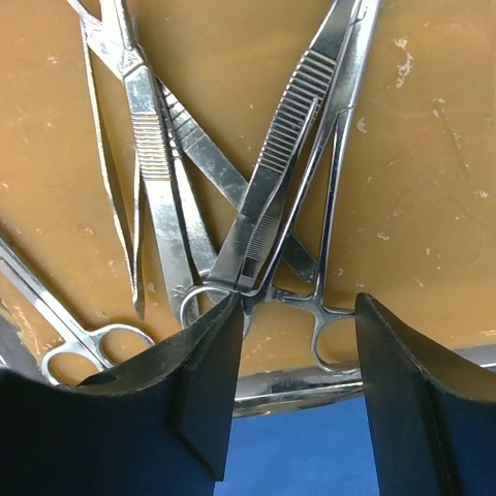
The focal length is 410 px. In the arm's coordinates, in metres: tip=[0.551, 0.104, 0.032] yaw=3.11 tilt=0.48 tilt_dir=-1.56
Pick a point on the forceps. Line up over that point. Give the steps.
Forceps: pixel (320, 310)
Going straight down, the gripper lands at: (299, 292)
Gap right in the picture ≈ 0.008 m
Gap up in the picture ≈ -0.008 m
Picture right, in the arm's axes = (cos(yaw), sin(yaw)) = (cos(3.11), sin(3.11)) = (-1.000, 0.032)
Picture up, in the arm's axes = (-sin(yaw), cos(yaw)) = (-0.032, -1.000)
Move = gap right * picture right + gap up * picture up = 0.008 * (-1.000, 0.032) + (-0.008) * (-0.032, -1.000) = (-0.008, 0.008) m
Goal = tip + move = (0.551, 0.104) + (-0.008, 0.008) = (0.543, 0.112) m
Distance to move = sqrt((-0.008)^2 + 0.008^2) = 0.011 m
Lined up already (within 0.02 m)? 0.011 < 0.02, so yes
